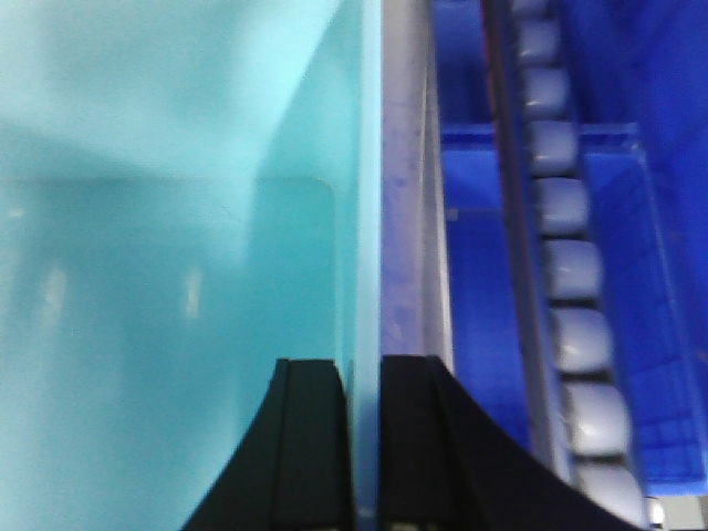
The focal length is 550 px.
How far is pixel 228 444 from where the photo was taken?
0.743 ft

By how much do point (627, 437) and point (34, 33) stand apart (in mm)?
290

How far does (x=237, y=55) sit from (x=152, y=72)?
0.121 ft

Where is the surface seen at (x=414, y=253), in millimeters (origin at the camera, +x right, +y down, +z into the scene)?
(27, 2, 246)

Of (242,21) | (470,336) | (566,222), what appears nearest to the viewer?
(242,21)

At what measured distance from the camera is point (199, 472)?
0.735 feet

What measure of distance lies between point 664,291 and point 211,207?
60.9cm

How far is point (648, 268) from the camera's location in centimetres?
69.4

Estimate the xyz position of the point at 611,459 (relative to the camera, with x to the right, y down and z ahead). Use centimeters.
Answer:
(11.2, 9.2, 24.1)

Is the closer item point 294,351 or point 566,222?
point 294,351

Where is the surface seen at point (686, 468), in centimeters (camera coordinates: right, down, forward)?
(37.7, 25.0, 62.5)

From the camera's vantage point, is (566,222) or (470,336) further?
(470,336)

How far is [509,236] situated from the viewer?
304 mm

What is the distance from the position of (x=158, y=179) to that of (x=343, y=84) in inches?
3.65

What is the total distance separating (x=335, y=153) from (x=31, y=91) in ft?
0.411

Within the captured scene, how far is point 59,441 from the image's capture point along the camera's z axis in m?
0.217

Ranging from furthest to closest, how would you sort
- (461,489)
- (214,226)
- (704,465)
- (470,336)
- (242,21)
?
1. (470,336)
2. (704,465)
3. (214,226)
4. (242,21)
5. (461,489)

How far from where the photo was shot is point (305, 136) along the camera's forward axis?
0.779ft

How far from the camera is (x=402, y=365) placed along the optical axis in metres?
0.107

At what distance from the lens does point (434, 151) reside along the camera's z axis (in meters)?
0.261

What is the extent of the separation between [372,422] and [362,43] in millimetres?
99

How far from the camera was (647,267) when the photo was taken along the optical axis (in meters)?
0.694

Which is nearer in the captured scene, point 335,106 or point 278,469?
point 278,469
